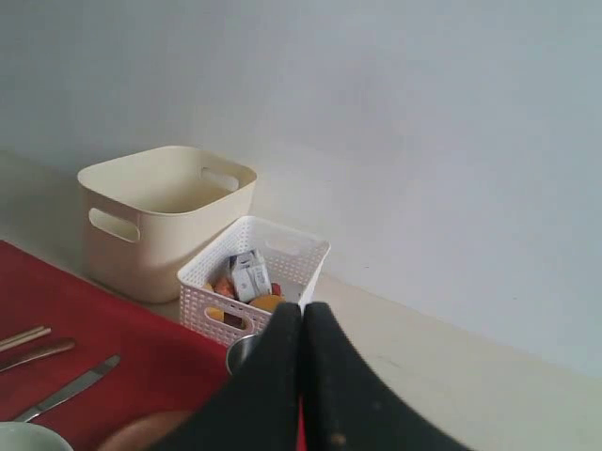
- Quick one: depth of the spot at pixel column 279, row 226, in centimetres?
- about 71.7 cm
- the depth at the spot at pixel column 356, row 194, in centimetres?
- about 70.8 cm
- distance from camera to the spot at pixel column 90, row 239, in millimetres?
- about 612 mm
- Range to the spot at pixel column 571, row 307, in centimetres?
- about 63.5 cm
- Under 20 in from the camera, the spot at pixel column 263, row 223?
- no
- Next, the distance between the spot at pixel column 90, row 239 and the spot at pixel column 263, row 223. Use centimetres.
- about 24.5 cm
